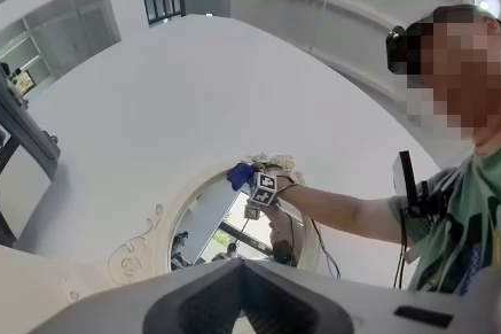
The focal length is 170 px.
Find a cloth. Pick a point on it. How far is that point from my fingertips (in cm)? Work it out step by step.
Where the fingertips would meet: pixel (251, 254), depth: about 11.0 cm
Cloth: pixel (239, 177), depth: about 65.9 cm
Forward = object depth - fingertip depth = 65.9 - 11.0 = 54.9 cm
Right of the fingertips: about -1.2 cm
Down from the fingertips: about -4.3 cm
Total distance = sqrt(forward^2 + right^2 + down^2) = sqrt(54.9^2 + (-1.2)^2 + (-4.3)^2) = 55.1 cm
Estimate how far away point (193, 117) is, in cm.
85.1
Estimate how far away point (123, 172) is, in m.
0.655
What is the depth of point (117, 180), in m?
0.635
